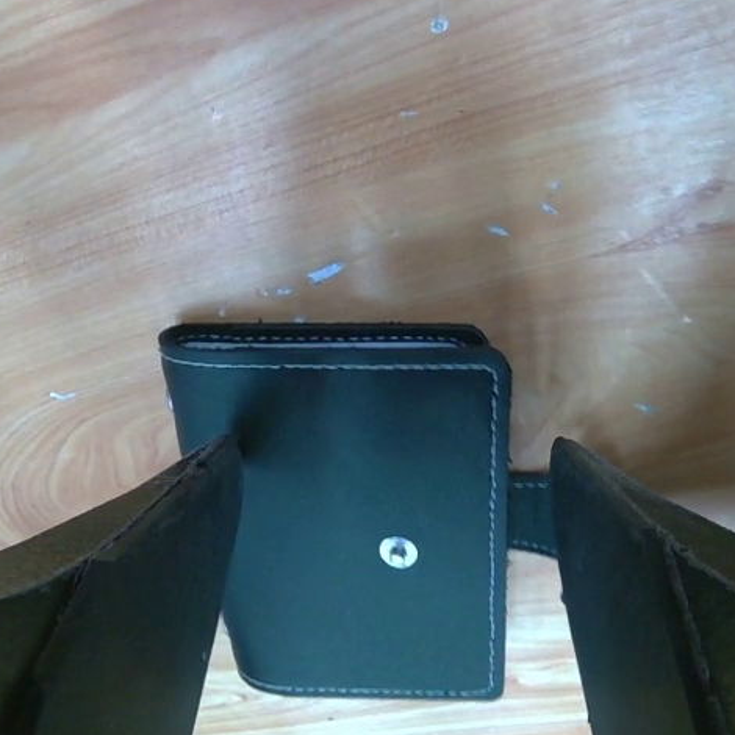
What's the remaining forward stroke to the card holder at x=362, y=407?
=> Around 0.5 cm to go.
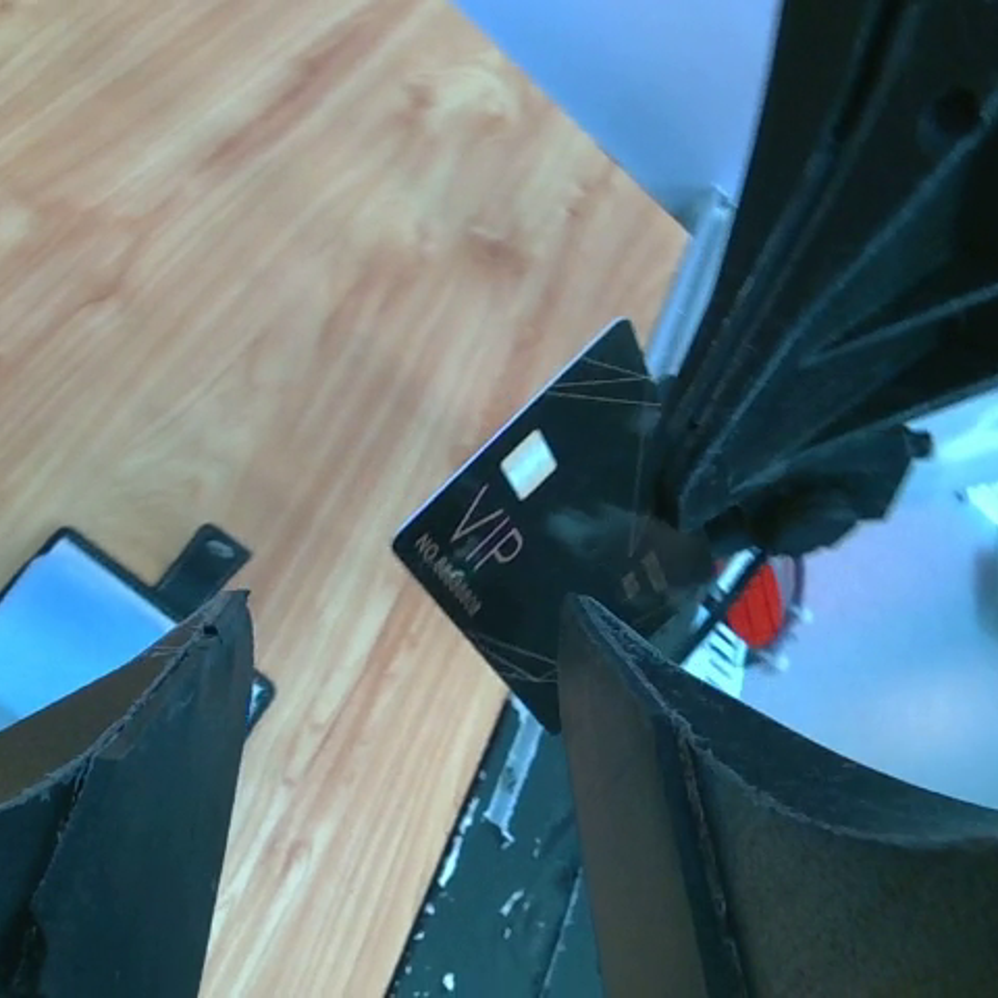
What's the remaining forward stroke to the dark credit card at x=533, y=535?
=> Around 1.3 cm to go.
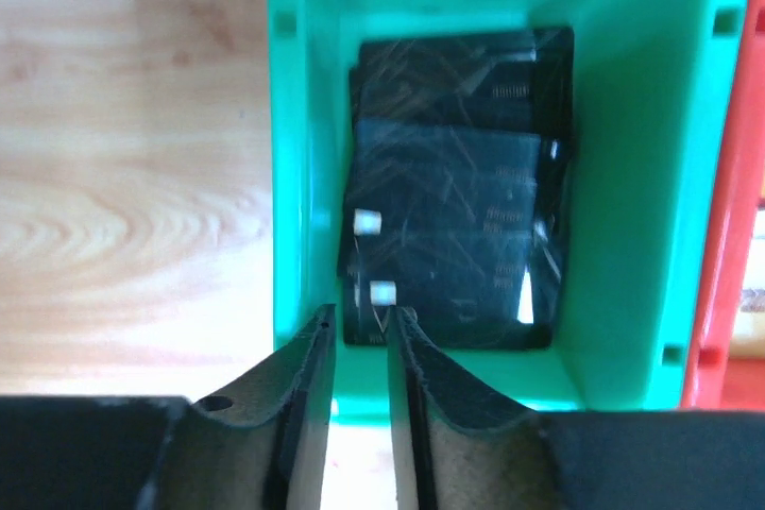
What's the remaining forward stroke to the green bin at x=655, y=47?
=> Around 5.0 cm to go.
